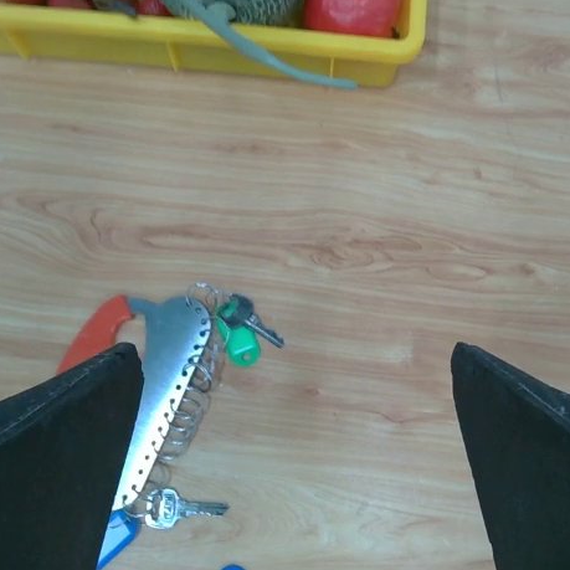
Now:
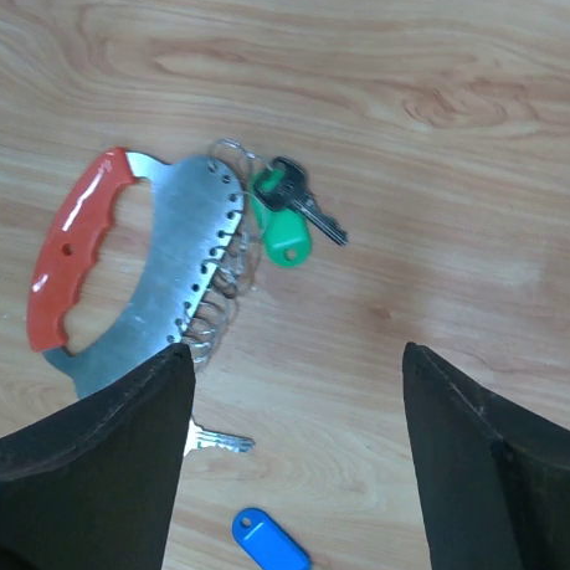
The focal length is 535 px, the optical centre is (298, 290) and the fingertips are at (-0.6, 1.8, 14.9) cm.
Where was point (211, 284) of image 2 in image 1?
[189, 384]
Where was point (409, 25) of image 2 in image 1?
[308, 212]
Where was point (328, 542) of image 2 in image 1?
out of view
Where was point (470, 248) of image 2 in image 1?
[364, 341]
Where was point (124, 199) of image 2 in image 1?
[123, 330]
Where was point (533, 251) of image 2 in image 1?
[404, 338]
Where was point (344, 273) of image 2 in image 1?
[284, 367]
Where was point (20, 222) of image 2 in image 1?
[39, 355]
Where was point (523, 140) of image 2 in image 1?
[385, 273]
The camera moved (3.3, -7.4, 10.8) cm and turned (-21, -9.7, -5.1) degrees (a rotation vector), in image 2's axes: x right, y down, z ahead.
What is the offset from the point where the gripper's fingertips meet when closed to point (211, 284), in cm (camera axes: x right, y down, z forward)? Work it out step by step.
Same point in image 1: (189, 384)
Lens distortion: small
Corrected for the turn = (189, 384) rotated by (21, 9.7, 5.1) degrees = (283, 180)
Shift in y = 180 - 284 = -104 px
Pixels from centre = 180 - 290 = -110 px
Depth = (focal length * move down - pixels from centre * move ahead) / shift = (535 * (-7.4) - (-110) * 10.8) / (-104) = (-3959 - (-1188)) / (-104) = -2771 / (-104) = 26.6 cm
Right of the camera = (x - centre x) * depth / focal length = (211 - 298) * 26.6 / 535 = -4.3 cm
Down from the camera = (y - centre y) * depth / focal length = (284 - 290) * 26.6 / 535 = -0.3 cm
Offset = (right, down, depth) - fingertips = (-4.3, -0.3, 26.6) - (-0.6, 1.8, 14.9) = (-3.7, -2.1, 11.7) cm
Between the fingers? no
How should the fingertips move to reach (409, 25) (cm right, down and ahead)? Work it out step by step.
Same point in image 1: (308, 212)
Lens distortion: small, but there's too little parallax to triangulate reliably
Estimated depth: about 24.3 cm
Right of the camera = (x - centre x) * depth / focal length = (409 - 298) * 24.3 / 535 = 5.0 cm
Down from the camera = (y - centre y) * depth / focal length = (25 - 290) * 24.3 / 535 = -12.0 cm
Offset = (right, down, depth) - fingertips = (5.0, -12.0, 24.3) - (-0.6, 1.8, 14.9) = (5.6, -13.8, 9.4) cm
Between the fingers? no
